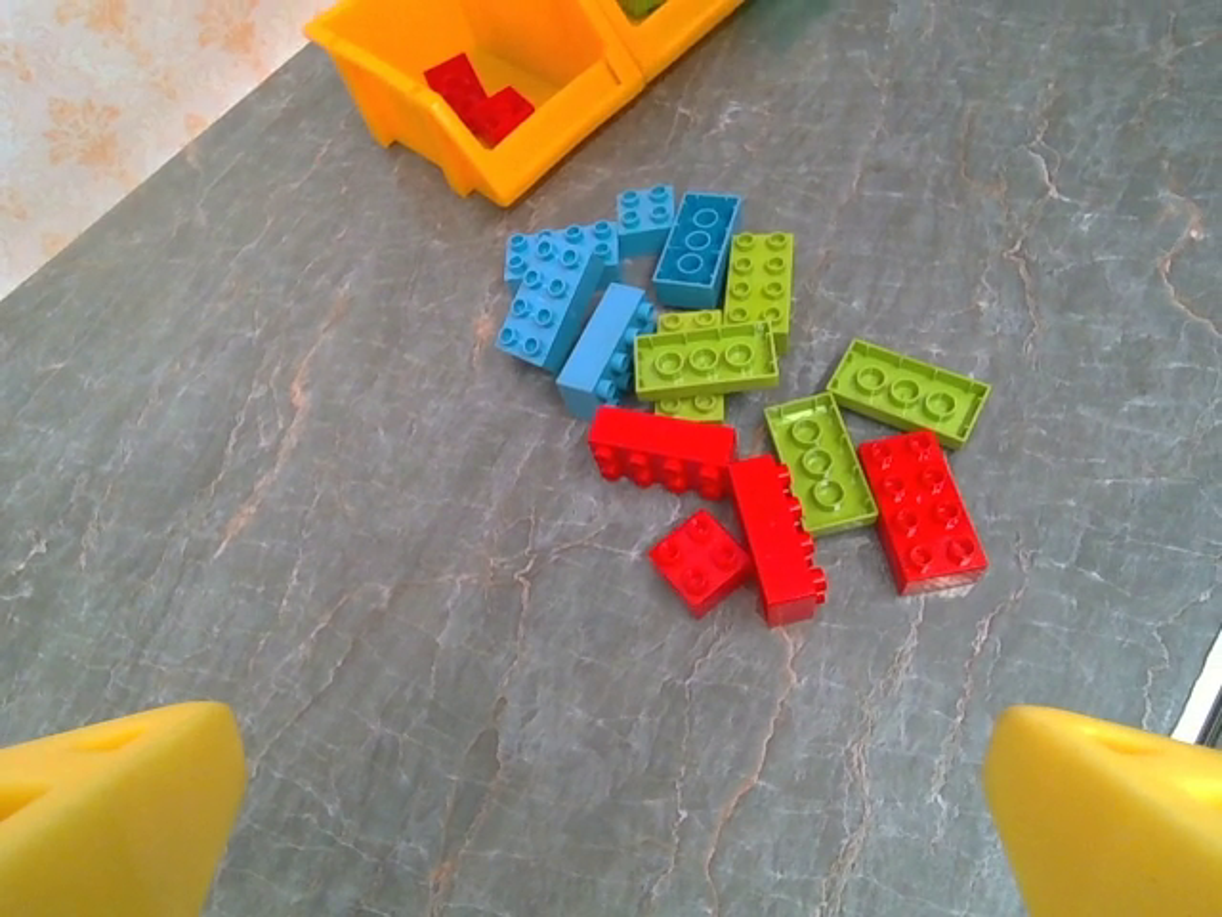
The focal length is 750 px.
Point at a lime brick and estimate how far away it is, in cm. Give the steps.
Position in the image: (881, 383)
Edges: (839, 366), (976, 419)
Span in the image = sqrt((976 - 839)^2 + (419 - 366)^2) = 147 px
True span: about 6.4 cm
Distance = focal length * true span / span in the image = 750 * 6.4 / 147 = 32.7 cm
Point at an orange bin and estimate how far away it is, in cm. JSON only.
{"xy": [579, 58], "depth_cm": 47.0}
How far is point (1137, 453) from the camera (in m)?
0.315
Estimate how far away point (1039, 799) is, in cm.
8.3
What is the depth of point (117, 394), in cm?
45.9
